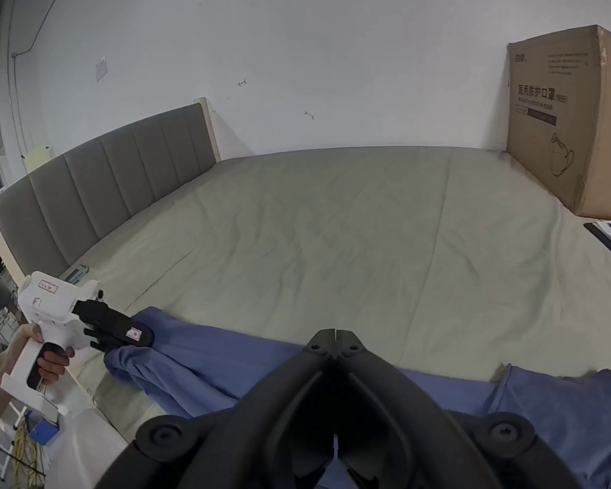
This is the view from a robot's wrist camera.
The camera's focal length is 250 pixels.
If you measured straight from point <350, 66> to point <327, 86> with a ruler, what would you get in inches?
5.5
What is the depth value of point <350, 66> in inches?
34.0
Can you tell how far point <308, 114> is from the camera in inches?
41.5
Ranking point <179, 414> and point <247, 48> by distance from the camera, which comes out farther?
point <247, 48>
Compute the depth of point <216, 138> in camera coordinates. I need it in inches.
50.9
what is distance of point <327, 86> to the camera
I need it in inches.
37.4
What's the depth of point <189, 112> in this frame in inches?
41.9
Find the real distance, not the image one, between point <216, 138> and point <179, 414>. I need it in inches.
54.8
